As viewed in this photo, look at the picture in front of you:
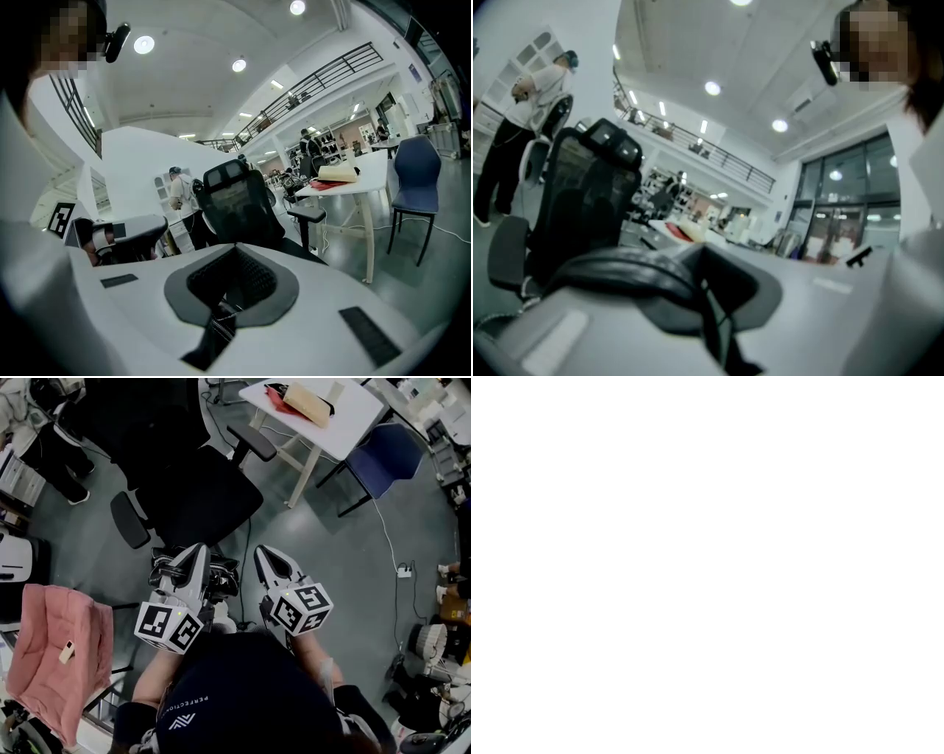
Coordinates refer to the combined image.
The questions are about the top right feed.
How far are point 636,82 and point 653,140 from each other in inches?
124.74

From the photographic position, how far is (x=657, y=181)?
4234 mm

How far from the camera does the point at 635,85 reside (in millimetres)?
4039

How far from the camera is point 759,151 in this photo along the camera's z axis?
529.9 cm

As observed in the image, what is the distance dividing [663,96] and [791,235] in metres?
7.139

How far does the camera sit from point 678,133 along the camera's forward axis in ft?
15.361

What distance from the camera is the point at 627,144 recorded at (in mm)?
570

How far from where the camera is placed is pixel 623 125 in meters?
3.868

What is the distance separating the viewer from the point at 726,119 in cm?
491.5

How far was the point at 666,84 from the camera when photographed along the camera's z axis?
4031mm

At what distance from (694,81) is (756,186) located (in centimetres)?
484.6

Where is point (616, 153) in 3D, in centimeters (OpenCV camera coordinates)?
(-47.1, -17.3, 52.9)

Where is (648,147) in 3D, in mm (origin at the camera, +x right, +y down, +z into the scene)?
(-2259, -1511, 4254)

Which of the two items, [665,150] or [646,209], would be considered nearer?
[646,209]

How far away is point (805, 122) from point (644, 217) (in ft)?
17.719

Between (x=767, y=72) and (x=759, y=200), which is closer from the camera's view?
(x=767, y=72)

